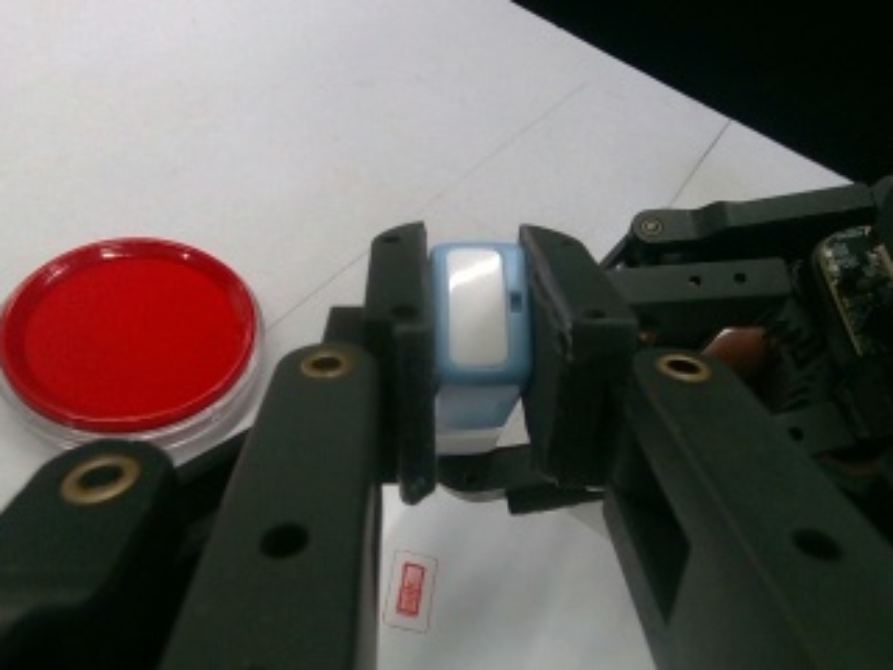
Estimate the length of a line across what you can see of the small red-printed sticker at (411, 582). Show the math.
Actual size ≈ 2.0 cm
Opposite edges: (404, 629), (416, 555)
Apparent size = √((416 − 404)² + (629 − 555)²) = 75 px
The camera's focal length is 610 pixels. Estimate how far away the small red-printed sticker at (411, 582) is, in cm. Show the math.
Depth = focal length × actual size / apparent size = 610 × 2.0 / 75 = 16.3 cm
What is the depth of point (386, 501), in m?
0.19
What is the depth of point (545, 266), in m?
0.10
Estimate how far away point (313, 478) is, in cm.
6.0
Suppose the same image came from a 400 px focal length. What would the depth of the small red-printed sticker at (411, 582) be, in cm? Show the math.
Depth = focal length × actual size / apparent size = 400 × 2.0 / 75 = 10.7 cm
